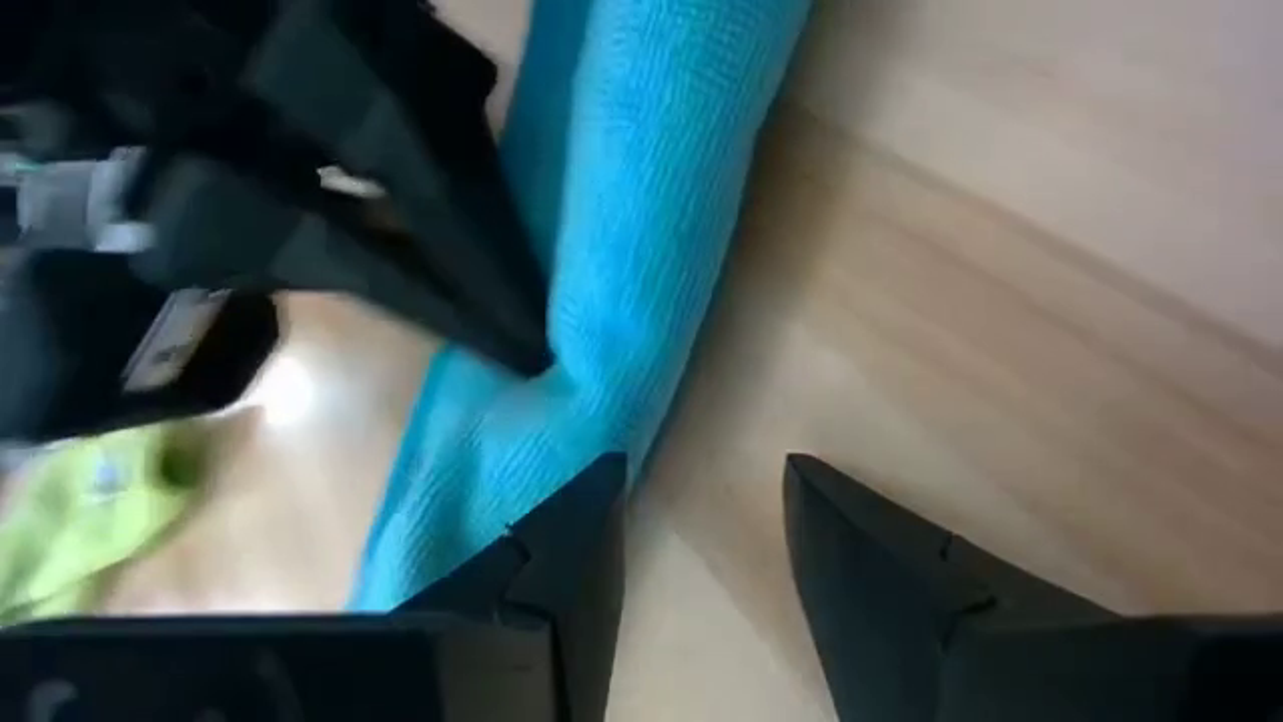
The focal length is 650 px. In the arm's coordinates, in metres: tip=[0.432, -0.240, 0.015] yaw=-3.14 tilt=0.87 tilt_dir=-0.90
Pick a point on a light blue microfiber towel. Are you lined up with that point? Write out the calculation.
Light blue microfiber towel: at (652, 73)
Where the gripper would land, going straight down: (724, 483)
Gap right in the picture: about 0.007 m (measured parallel to the ground, though from here the point appears left of the landing spot)
Gap up in the picture: about 0.062 m
Picture right, in the arm's axes = (cos(yaw), sin(yaw)) = (cos(-3.14), sin(-3.14)) = (-1.000, -0.002)
Picture up, in the arm's axes = (-sin(yaw), cos(yaw)) = (0.002, -1.000)
Move = gap right * picture right + gap up * picture up = 0.007 * (-1.000, -0.002) + 0.062 * (0.002, -1.000) = (-0.007, -0.062) m
New position = tip + move = (0.432, -0.240) + (-0.007, -0.062) = (0.425, -0.302) m
Length of the move = sqrt((-0.007)^2 + (-0.062)^2) = 0.062 m
Lined up (within 0.02 m)? 0.062 >= 0.02, so no
